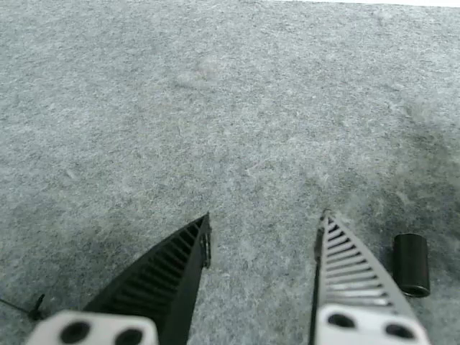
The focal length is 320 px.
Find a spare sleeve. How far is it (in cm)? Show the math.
Pixel: (411, 264)
Edge pixels: (409, 233), (412, 296)
Size in the image = √((412 − 409)² + (296 − 233)²) = 63 px
Real size ≈ 3.5 cm
Distance from the camera = focal length × real size ÷ size in the image = 320 × 3.5 ÷ 63 = 17.8 cm
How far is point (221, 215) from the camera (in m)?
0.21
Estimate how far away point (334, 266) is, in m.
0.09
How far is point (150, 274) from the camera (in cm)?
9.7
